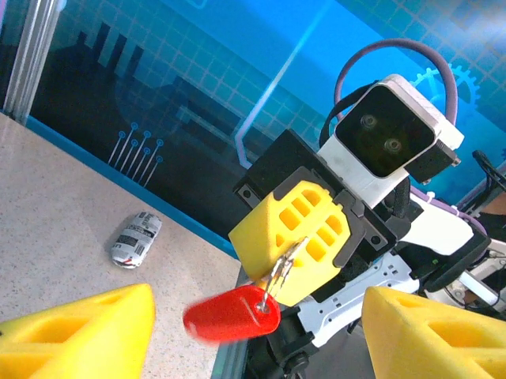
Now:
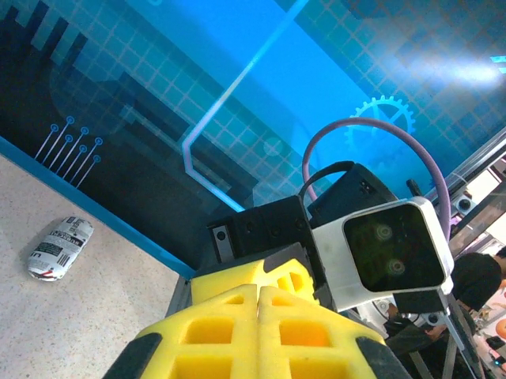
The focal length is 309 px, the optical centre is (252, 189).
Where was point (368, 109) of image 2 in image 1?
[423, 81]
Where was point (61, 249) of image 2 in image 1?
[136, 240]
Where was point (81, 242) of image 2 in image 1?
[153, 234]
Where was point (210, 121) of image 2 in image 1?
[260, 113]
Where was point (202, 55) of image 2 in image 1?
[247, 50]
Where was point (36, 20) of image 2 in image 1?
[101, 41]
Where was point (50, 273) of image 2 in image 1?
[130, 261]
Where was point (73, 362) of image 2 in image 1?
[156, 338]
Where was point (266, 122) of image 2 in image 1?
[315, 108]
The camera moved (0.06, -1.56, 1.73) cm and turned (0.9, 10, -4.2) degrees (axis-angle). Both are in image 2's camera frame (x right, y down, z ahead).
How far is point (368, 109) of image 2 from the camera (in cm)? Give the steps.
Same point in image 1: (423, 81)
Lens distortion: small
Corrected for the turn = (423, 81) rotated by (-0.9, -10, 4.2) degrees = (364, 104)
Parallax in y = 104 - 109 = -5 px, too small to triangulate
Depth by eye ≈ 66.4 cm
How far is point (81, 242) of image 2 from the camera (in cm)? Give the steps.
Same point in image 1: (153, 234)
Lens distortion: small
Corrected for the turn = (153, 234) rotated by (-0.9, -10, 4.2) degrees = (85, 233)
Parallax in y = 233 - 242 = -9 px, too small to triangulate
Depth by eye ≈ 57.0 cm
